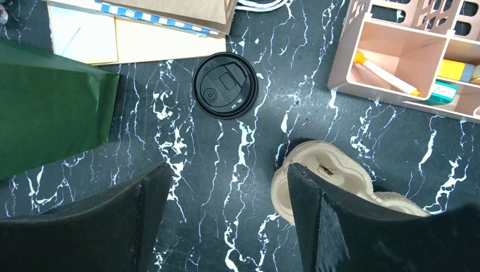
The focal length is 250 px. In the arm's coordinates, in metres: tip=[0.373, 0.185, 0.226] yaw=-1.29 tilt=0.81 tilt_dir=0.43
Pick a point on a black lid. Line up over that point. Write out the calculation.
Black lid: at (225, 82)
Spot straight below the gripper: (254, 139)
Offset right in the image ~ -0.034 m
Offset up in the image ~ 0.077 m
Image right, in the arm's axes = (cos(yaw), sin(yaw)) = (cos(-1.29), sin(-1.29)) = (0.277, -0.961)
Image up, in the arm's axes = (-sin(yaw), cos(yaw)) = (0.961, 0.277)
Move = offset right * image right + offset up * image up = -0.034 * (0.277, -0.961) + 0.077 * (0.961, 0.277) = (0.065, 0.054) m
New position = tip + move = (0.373, 0.185) + (0.065, 0.054) = (0.438, 0.239) m
Length of the move = sqrt(0.065**2 + 0.054**2) = 0.085 m
Lined up before the move (within 0.02 m)? 0.085 >= 0.02, so no
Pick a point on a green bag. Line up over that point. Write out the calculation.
Green bag: at (59, 92)
Spot straight below the gripper: (254, 139)
Offset right in the image ~ -0.198 m
Offset up in the image ~ 0.059 m
Image right, in the arm's axes = (cos(yaw), sin(yaw)) = (cos(-1.29), sin(-1.29)) = (0.277, -0.961)
Image up, in the arm's axes = (-sin(yaw), cos(yaw)) = (0.961, 0.277)
Move = offset right * image right + offset up * image up = -0.198 * (0.277, -0.961) + 0.059 * (0.961, 0.277) = (0.002, 0.207) m
New position = tip + move = (0.373, 0.185) + (0.002, 0.207) = (0.375, 0.392) m
Length of the move = sqrt(0.002**2 + 0.207**2) = 0.207 m
Lined up before the move (within 0.02 m)? 0.207 >= 0.02, so no
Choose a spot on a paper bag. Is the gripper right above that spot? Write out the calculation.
Paper bag: at (207, 13)
Spot straight below the gripper: (254, 139)
Offset right in the image ~ -0.051 m
Offset up in the image ~ 0.153 m
Image right, in the arm's axes = (cos(yaw), sin(yaw)) = (cos(-1.29), sin(-1.29)) = (0.277, -0.961)
Image up, in the arm's axes = (-sin(yaw), cos(yaw)) = (0.961, 0.277)
Move = offset right * image right + offset up * image up = -0.051 * (0.277, -0.961) + 0.153 * (0.961, 0.277) = (0.133, 0.091) m
New position = tip + move = (0.373, 0.185) + (0.133, 0.091) = (0.506, 0.276) m
Length of the move = sqrt(0.133**2 + 0.091**2) = 0.161 m
Lined up (within 0.02 m)? 0.161 >= 0.02, so no
